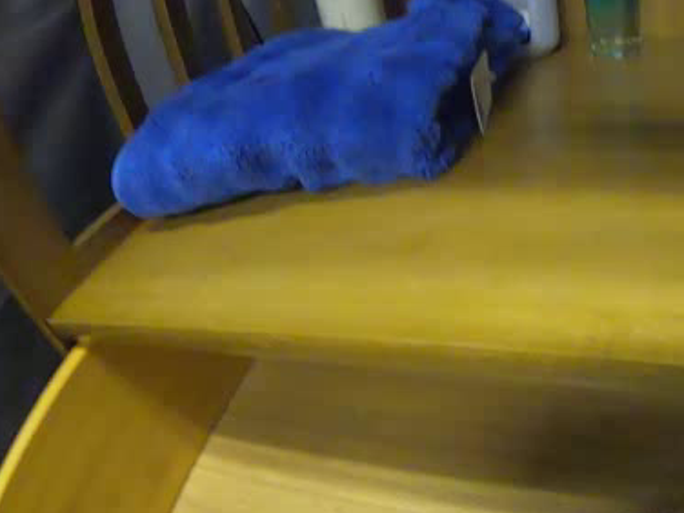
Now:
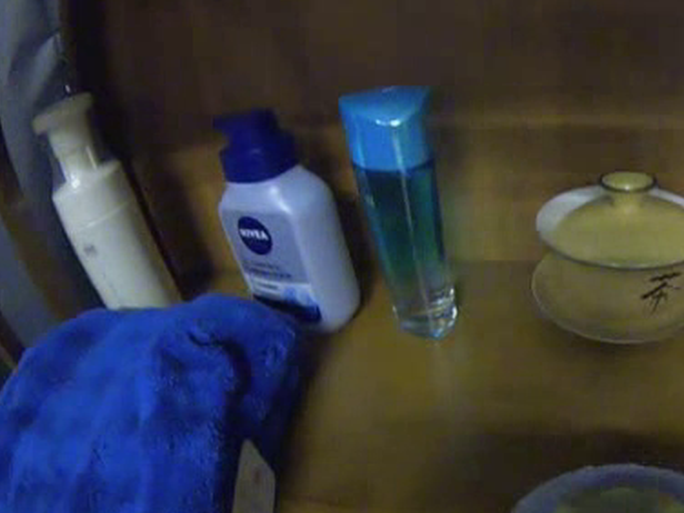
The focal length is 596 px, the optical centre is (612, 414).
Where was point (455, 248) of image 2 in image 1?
[635, 32]
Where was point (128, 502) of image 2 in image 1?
[381, 52]
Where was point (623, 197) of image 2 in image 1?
out of view
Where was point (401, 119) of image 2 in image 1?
out of view
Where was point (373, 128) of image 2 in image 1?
out of view
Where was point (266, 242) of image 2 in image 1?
out of view
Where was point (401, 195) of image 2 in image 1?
out of view
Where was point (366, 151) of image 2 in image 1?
out of view
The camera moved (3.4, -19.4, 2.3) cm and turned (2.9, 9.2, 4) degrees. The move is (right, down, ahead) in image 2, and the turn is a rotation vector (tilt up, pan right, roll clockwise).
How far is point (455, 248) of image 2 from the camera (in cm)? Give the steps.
Match in image 1: (635, 32)
Lens distortion: too large to triangulate
Depth by eye ~ 35.5 cm
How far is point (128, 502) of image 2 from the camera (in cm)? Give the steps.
Match in image 1: (381, 52)
Lens distortion: too large to triangulate
Depth by eye ~ 15.8 cm
